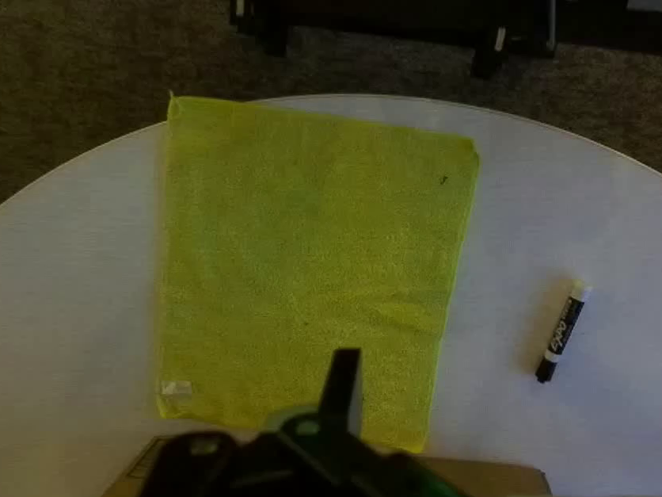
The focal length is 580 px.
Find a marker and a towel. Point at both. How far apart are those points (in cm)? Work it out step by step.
Marker: pixel (562, 333), depth ≈ 64.1 cm
Towel: pixel (312, 261), depth ≈ 63.3 cm
Gap across the image ≈ 28.6 cm
Depth gap = 64.1 − 63.3 = 0.8 cm
Straight-line distance = √(gap across the image² + depth gap²) = √(28.6² + 0.8²) = 28.6 cm
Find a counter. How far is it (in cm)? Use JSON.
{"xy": [27, 269], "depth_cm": 64.9}
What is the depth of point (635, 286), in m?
0.624
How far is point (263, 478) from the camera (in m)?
0.111
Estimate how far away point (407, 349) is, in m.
0.660
